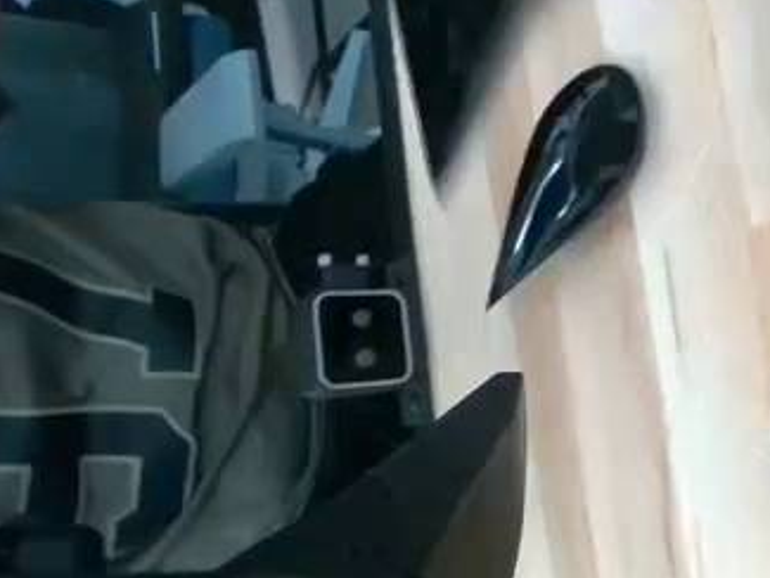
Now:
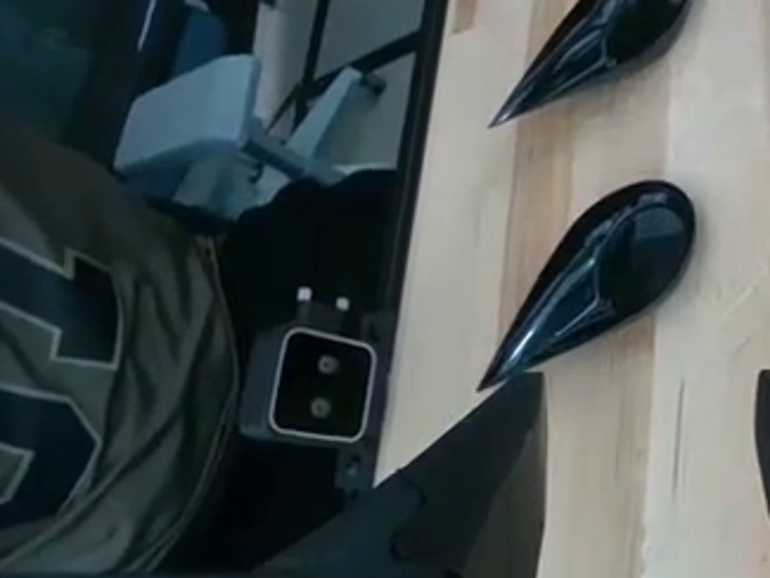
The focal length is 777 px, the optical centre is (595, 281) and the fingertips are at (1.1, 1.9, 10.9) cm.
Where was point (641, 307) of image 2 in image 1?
[611, 191]
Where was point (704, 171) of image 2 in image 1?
[639, 45]
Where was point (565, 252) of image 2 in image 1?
[533, 158]
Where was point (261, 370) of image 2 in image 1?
[302, 338]
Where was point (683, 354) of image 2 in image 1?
[660, 225]
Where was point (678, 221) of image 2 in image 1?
[626, 101]
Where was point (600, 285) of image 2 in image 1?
[574, 178]
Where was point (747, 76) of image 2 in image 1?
out of view
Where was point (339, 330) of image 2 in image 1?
[366, 284]
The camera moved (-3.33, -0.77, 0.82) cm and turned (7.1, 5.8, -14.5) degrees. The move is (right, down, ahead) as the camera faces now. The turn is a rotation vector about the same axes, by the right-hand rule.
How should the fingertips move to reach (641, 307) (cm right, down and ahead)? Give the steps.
Same point in image 1: (611, 191)
Lens distortion: small
With the camera's turn undone = (611, 191) rotated by (-7.1, -5.8, 14.5) degrees = (543, 284)
Parallax in x = 543 - 641 = -98 px
Pixels from centre = 543 - 595 = -52 px
Depth = (focal length × move right - pixels from centre × move ahead) / parallax = (777 × (-3.33) - (-52) × 0.82) / (-98) = (-2587.41 - (-42.64)) / (-98) = -2544.77 / (-98) = 26.0 cm
Right of the camera = (x - centre x) × depth / focal length = (641 - 595) × 26.0 / 777 = 1.5 cm
Down from the camera = (y - centre y) × depth / focal length = (307 - 281) × 26.0 / 777 = 0.9 cm
From the fingertips = (right, down, depth) - fingertips = (1.5, 0.9, 26.0) - (1.1, 1.9, 10.9) = (0.4, -1.0, 15.1) cm
Would the fingertips close on that exact spot? no
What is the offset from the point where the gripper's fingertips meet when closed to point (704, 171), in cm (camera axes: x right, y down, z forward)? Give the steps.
Same point in image 1: (639, 45)
Lens distortion: small
With the camera's turn undone = (639, 45) rotated by (-7.1, -5.8, 14.5) degrees = (605, 155)
Parallax in x = 605 - 704 = -99 px
Pixels from centre = 605 - 595 = 10 px
Depth = (focal length × move right - pixels from centre × move ahead) / parallax = (777 × (-3.33) - 10 × 0.82) / (-99) = (-2587.41 - 8.2) / (-99) = -2595.61 / (-99) = 26.2 cm
Right of the camera = (x - centre x) × depth / focal length = (704 - 595) × 26.2 / 777 = 3.7 cm
Down from the camera = (y - centre y) × depth / focal length = (171 - 281) × 26.2 / 777 = -3.7 cm
From the fingertips = (right, down, depth) - fingertips = (3.7, -3.7, 26.2) - (1.1, 1.9, 10.9) = (2.6, -5.6, 15.3) cm
Would the fingertips close on that exact spot? no
